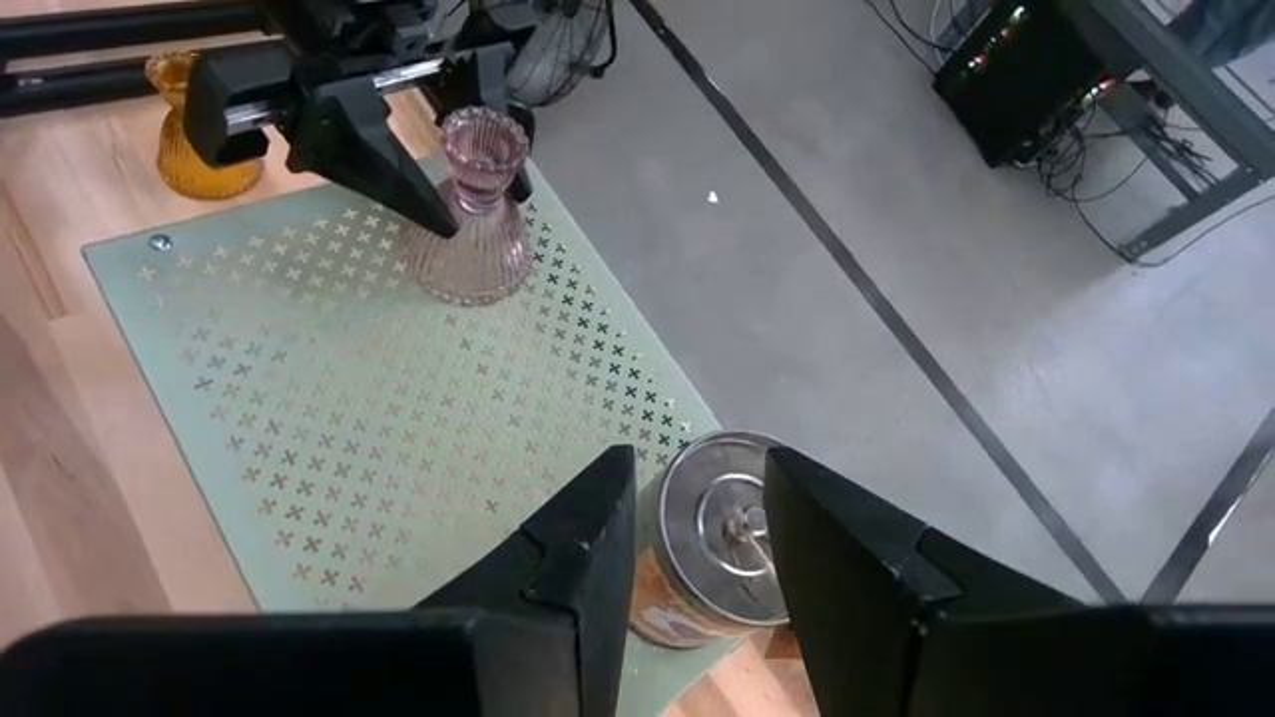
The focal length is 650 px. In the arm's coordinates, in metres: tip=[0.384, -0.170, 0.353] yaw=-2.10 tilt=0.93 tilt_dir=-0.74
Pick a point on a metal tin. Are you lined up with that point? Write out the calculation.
Metal tin: pixel (706, 586)
Spot straight below the gripper: (543, 636)
Offset right in the image ≈ 0.047 m
Offset up in the image ≈ 0.008 m
Image right, in the arm's axes = (cos(yaw), sin(yaw)) = (cos(-2.10), sin(-2.10)) = (-0.505, -0.863)
Image up, in the arm's axes = (-sin(yaw), cos(yaw)) = (0.863, -0.505)
Move = offset right * image right + offset up * image up = 0.047 * (-0.505, -0.863) + 0.008 * (0.863, -0.505) = (-0.017, -0.045) m
New position = tip + move = (0.384, -0.170) + (-0.017, -0.045) = (0.367, -0.215) m
Distance to move = sqrt((-0.017)^2 + (-0.045)^2) = 0.048 m
Lined up (within 0.02 m)? 0.048 >= 0.02, so no
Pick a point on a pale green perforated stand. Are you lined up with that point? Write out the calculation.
Pale green perforated stand: pixel (387, 417)
Spot straight below the gripper: (543, 636)
Offset right in the image ≈ -0.084 m
Offset up in the image ≈ 0.091 m
Image right, in the arm's axes = (cos(yaw), sin(yaw)) = (cos(-2.10), sin(-2.10)) = (-0.505, -0.863)
Image up, in the arm's axes = (-sin(yaw), cos(yaw)) = (0.863, -0.505)
Move = offset right * image right + offset up * image up = -0.084 * (-0.505, -0.863) + 0.091 * (0.863, -0.505) = (0.121, 0.027) m
New position = tip + move = (0.384, -0.170) + (0.121, 0.027) = (0.505, -0.143) m
Distance to move = sqrt(0.121^2 + 0.027^2) = 0.124 m
Lined up (within 0.02 m)? 0.124 >= 0.02, so no
